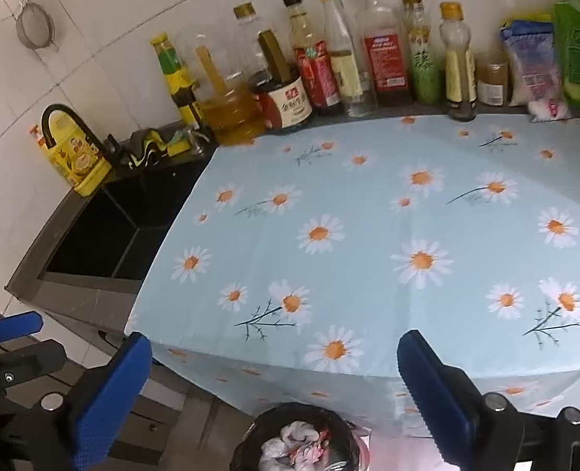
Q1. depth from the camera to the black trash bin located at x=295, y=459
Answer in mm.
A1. Approximately 523 millimeters

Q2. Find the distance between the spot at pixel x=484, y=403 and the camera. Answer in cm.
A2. Approximately 6.7 centimeters

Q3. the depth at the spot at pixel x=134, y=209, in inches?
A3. Approximately 32.6 inches

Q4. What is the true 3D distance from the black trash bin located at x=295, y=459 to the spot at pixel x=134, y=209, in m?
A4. Approximately 0.756 meters

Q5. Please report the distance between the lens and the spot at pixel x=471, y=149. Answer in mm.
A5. Approximately 408 millimeters

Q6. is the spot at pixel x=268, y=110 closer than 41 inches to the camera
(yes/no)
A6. Yes

